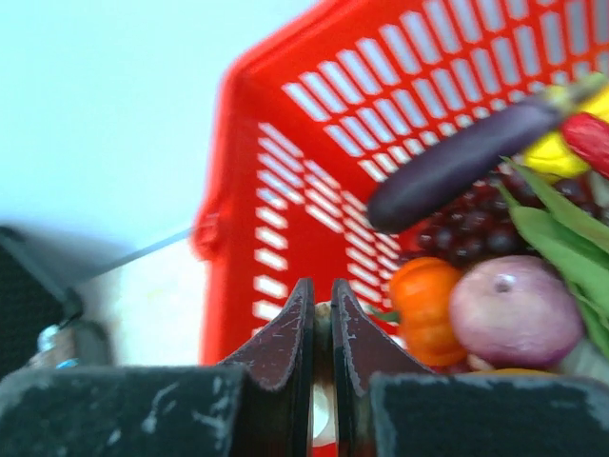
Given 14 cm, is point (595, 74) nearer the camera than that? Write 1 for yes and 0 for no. 0
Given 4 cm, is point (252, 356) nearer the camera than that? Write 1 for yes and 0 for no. 0
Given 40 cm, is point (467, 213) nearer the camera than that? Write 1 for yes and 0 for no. 1
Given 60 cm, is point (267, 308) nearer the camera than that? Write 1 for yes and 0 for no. 1
